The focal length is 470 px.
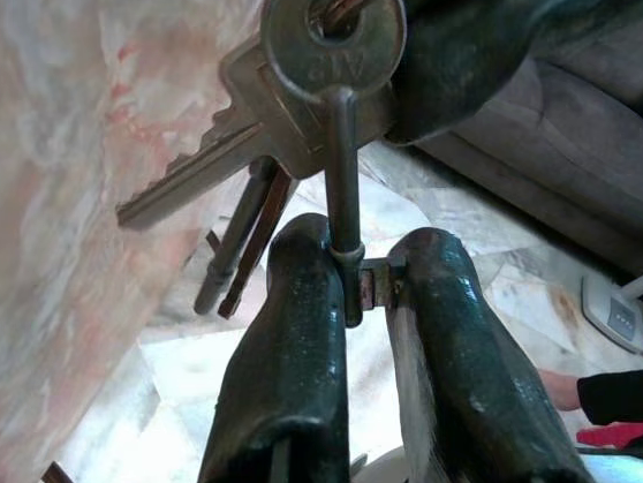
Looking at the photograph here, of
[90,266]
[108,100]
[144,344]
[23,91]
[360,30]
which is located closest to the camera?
[360,30]

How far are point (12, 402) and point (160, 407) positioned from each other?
0.550 m

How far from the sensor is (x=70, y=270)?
0.315 m

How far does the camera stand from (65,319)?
0.348m

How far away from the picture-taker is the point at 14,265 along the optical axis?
0.245 metres

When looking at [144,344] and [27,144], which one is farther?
[144,344]

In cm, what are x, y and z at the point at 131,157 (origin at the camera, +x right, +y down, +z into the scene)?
(-13.3, -5.9, 32.5)

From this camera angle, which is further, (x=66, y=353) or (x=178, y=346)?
(x=178, y=346)

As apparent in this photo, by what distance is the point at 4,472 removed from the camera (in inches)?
14.68

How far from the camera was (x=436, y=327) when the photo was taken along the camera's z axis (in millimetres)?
68

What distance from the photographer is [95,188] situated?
29.2 cm

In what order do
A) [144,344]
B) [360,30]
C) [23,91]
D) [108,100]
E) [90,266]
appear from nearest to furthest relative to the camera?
[360,30], [23,91], [108,100], [90,266], [144,344]

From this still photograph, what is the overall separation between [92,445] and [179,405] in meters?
0.148

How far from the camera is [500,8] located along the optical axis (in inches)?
3.14

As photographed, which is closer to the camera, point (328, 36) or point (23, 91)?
point (328, 36)

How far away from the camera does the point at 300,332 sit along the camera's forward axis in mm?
65

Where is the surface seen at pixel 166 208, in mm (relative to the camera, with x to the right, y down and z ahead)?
(-37, -8, 110)

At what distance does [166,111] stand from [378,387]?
33.45 inches

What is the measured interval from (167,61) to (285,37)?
0.261 meters

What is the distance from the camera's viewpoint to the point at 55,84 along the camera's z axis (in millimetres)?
207

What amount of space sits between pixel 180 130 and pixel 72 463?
615 mm

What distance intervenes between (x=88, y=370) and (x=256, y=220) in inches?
17.13

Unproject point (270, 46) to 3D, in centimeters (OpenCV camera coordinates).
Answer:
(-0.9, -3.4, 8.1)
